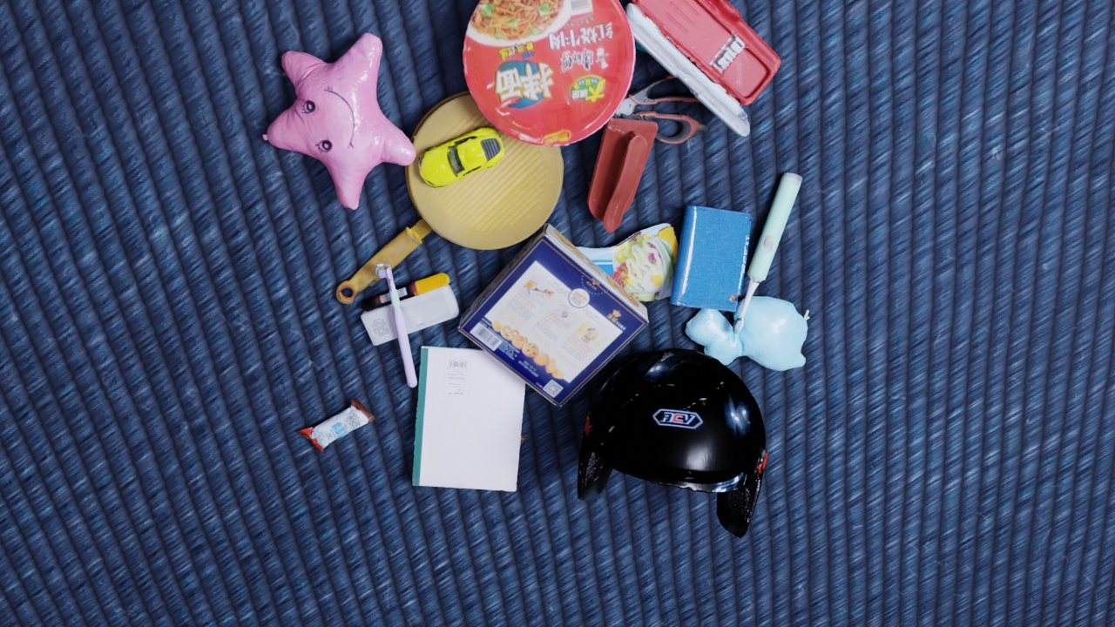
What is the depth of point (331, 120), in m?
0.909
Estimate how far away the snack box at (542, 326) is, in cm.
105.0
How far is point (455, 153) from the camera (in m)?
0.927
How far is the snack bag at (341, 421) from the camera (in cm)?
111.8
